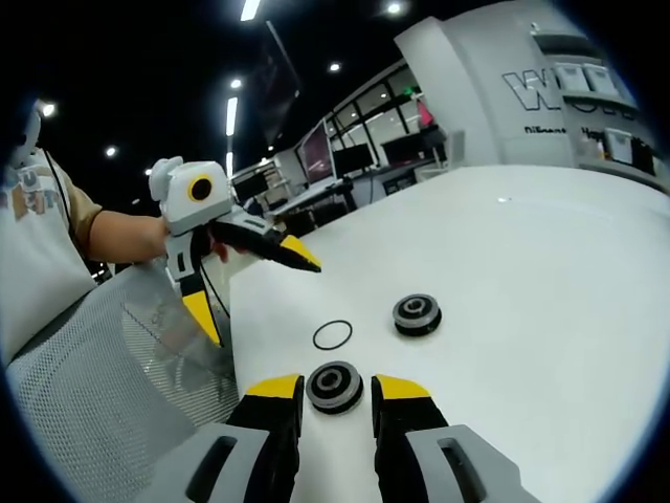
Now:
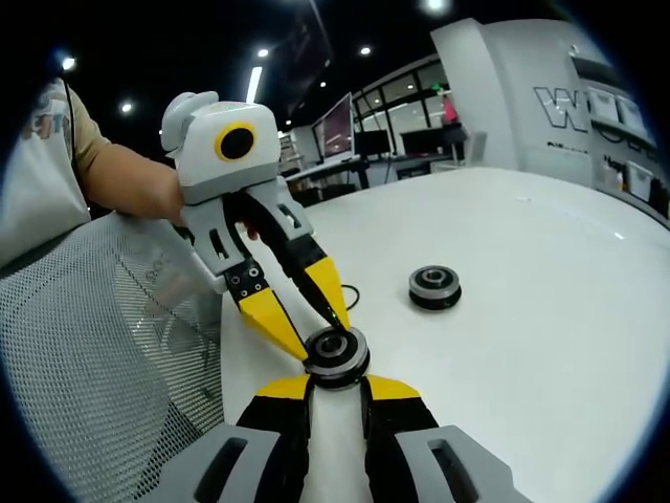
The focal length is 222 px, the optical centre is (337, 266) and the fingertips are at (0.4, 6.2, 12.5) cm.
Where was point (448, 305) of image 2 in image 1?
[431, 329]
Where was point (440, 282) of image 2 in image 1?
[420, 311]
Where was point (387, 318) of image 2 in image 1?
[378, 347]
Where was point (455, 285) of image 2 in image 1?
[435, 310]
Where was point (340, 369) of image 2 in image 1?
[338, 398]
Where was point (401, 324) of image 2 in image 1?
[390, 352]
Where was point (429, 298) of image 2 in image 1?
[412, 327]
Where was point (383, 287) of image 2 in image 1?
[372, 318]
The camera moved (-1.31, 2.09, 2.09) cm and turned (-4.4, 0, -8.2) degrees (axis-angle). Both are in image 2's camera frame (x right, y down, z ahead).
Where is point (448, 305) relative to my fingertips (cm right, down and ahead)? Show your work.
Match in image 1: (431, 329)
Lens distortion: too large to triangulate
Depth by eye ≈ 14.9 cm
Right of the camera ≈ 8.3 cm
Down from the camera ≈ 2.9 cm
Offset = (right, down, depth) − fingertips = (8.3, 2.9, 14.9) − (0.4, 6.2, 12.5) = (7.9, -3.3, 2.4) cm
Between the fingers? no
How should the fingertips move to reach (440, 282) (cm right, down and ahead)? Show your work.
Match in image 1: (420, 311)
Lens distortion: too large to triangulate
Depth by eye ≈ 15.4 cm
Right of the camera ≈ 7.7 cm
Down from the camera ≈ 1.2 cm
Offset = (right, down, depth) − fingertips = (7.7, 1.2, 15.4) − (0.4, 6.2, 12.5) = (7.3, -5.0, 2.9) cm
Between the fingers? no
